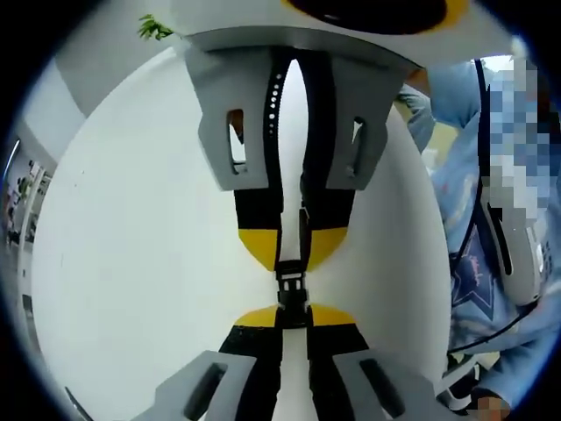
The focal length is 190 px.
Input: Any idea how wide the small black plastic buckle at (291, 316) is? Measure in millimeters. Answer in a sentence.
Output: Edge to edge, the small black plastic buckle at (291, 316) spans 21 mm.
